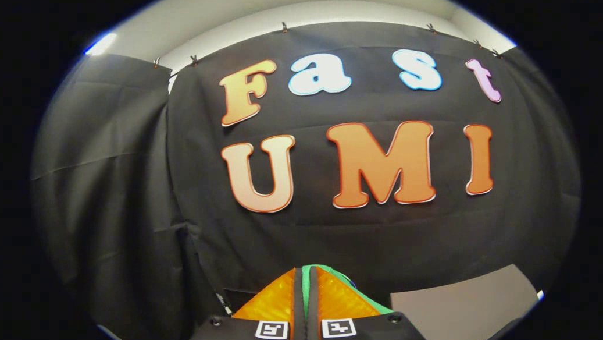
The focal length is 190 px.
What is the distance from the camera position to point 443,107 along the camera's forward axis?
53.6 cm

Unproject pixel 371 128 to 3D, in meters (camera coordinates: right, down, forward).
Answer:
(0.243, -0.170, 0.615)

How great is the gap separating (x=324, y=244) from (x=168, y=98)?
1.24 m

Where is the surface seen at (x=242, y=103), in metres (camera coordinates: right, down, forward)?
(-0.257, -0.339, 0.743)

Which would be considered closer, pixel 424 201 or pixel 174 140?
pixel 424 201

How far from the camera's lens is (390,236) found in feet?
2.01

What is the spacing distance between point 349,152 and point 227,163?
0.50 meters

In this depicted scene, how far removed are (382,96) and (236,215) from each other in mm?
815

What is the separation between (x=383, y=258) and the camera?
61.7 cm

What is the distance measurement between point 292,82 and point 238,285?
1.15 metres

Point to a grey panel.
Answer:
[463, 319]

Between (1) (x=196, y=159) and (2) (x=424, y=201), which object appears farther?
(1) (x=196, y=159)

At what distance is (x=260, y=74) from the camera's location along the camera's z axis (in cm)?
72.9

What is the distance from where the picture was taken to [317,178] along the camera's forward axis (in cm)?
66.7

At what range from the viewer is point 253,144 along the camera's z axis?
727 millimetres

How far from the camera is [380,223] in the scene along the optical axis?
0.62 m

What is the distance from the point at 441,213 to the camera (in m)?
0.56
